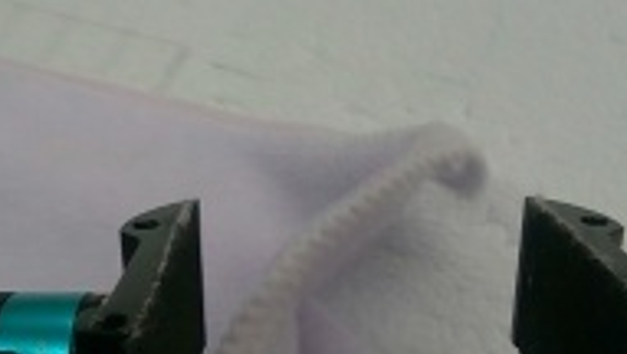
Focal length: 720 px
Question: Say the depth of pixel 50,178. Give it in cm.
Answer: 17.5 cm

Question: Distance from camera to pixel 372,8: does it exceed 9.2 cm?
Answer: yes

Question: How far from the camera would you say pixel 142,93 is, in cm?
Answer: 18.9 cm

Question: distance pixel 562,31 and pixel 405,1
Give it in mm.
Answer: 40 mm

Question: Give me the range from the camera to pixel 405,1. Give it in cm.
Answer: 19.1 cm

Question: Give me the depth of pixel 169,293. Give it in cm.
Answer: 8.2 cm

